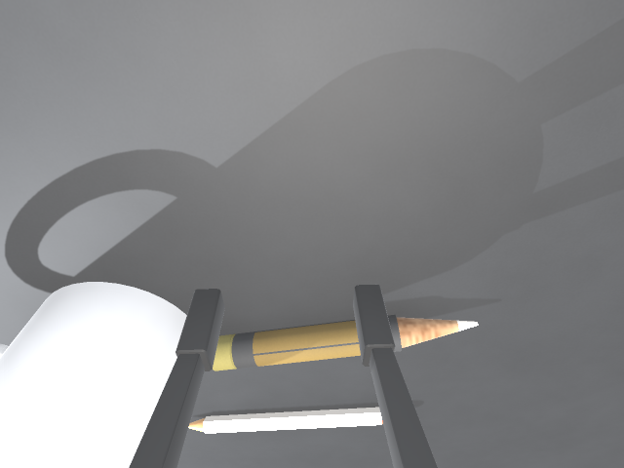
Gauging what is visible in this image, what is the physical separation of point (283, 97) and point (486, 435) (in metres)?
0.263

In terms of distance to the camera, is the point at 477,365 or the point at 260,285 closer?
the point at 260,285

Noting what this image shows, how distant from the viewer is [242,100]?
102 mm

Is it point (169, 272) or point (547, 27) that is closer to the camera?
point (547, 27)

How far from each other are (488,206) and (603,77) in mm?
47

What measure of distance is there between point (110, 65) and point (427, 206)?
10.8cm

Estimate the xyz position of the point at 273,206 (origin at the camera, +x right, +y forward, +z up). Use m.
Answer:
(-0.014, 0.125, 0.010)

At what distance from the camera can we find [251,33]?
9.1cm

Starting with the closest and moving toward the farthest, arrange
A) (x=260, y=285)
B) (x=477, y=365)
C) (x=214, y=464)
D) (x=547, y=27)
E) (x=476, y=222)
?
(x=547, y=27) → (x=476, y=222) → (x=260, y=285) → (x=477, y=365) → (x=214, y=464)

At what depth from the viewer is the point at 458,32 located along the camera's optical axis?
0.298 feet

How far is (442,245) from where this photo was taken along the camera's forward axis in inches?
5.34

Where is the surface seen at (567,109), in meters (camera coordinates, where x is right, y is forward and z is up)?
(0.076, 0.103, 0.037)

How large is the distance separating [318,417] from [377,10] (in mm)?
212

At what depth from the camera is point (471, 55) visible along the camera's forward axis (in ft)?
0.308

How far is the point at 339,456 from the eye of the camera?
0.880 ft

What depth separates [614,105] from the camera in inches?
4.02

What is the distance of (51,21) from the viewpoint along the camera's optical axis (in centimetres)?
9.0
